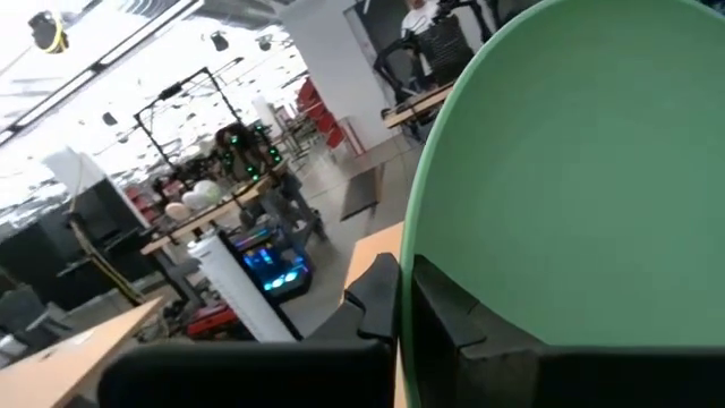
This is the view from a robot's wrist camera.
**From the camera, how far is pixel 513,385 in meters?**
~0.04 meters

**In terms of depth, which comes first from the camera: pixel 45,26 or pixel 95,135?**
pixel 45,26

**How much farther from the viewer is pixel 125,251 than pixel 450,201 in meters?**
~3.10 meters

**distance camera pixel 97,239
(in meters)**
~3.22 meters

**Tell me the distance between pixel 95,135 and pixel 450,201. (in meters)**
~4.77 meters

**What's the range from the camera to pixel 130,44 in meters?**
~3.19 meters

